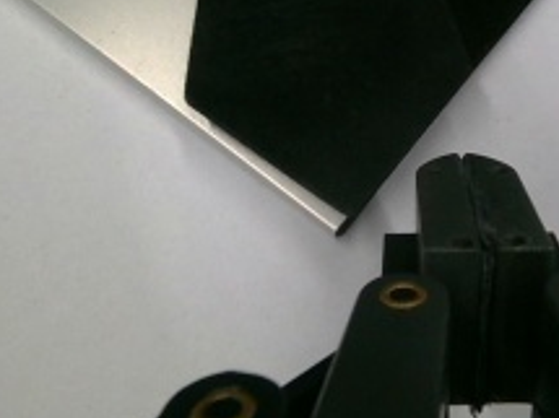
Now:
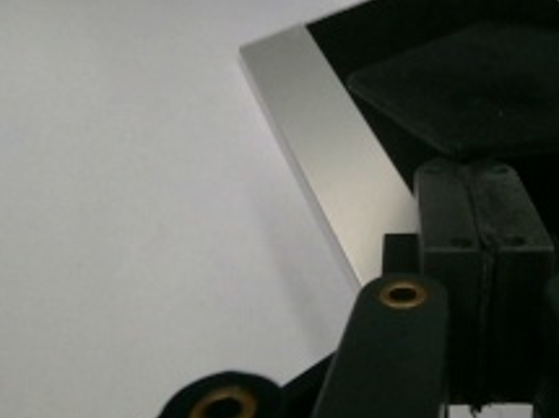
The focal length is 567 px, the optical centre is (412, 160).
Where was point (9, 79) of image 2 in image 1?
out of view
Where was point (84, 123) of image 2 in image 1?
out of view
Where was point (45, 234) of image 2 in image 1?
out of view
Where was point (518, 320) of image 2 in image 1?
on the gripper
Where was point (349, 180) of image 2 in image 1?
[129, 126]
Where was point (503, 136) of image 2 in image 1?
[362, 88]
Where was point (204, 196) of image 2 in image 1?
out of view
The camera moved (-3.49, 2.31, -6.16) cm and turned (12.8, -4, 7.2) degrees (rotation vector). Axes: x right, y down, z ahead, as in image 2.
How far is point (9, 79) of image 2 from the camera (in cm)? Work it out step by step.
Match in image 1: out of view, so can't triangulate
Depth: about 23.4 cm
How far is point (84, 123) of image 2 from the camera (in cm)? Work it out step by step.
Match in image 1: out of view, so can't triangulate
Depth: about 21.8 cm
